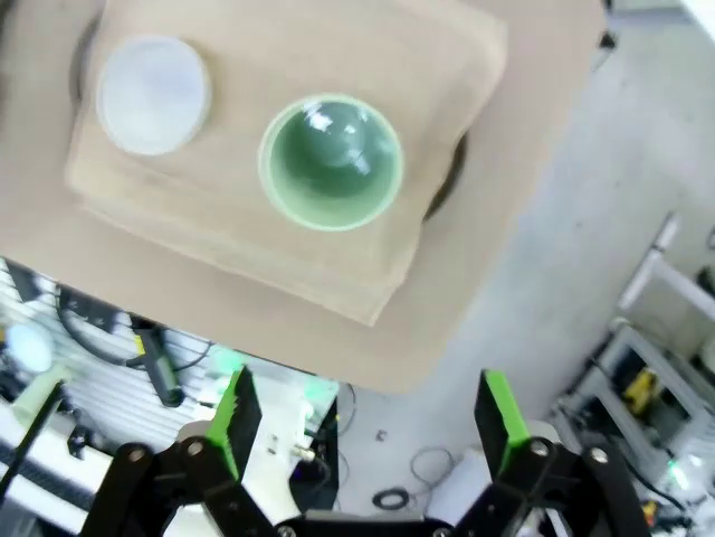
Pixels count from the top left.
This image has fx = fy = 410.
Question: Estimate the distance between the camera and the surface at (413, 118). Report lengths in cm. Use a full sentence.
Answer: The surface at (413, 118) has a depth from the camera of 38.4 cm.

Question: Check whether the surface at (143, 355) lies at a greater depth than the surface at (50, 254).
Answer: yes

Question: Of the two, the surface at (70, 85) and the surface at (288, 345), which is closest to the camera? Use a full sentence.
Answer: Looking at the surface at (70, 85) and the surface at (288, 345), what sits nearer the lens is the surface at (70, 85).

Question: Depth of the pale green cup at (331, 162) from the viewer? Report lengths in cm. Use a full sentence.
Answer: Relative to the camera, the pale green cup at (331, 162) sits at a depth of 40.3 cm.

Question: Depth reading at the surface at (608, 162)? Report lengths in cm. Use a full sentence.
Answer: The depth of the surface at (608, 162) is 131.1 cm.

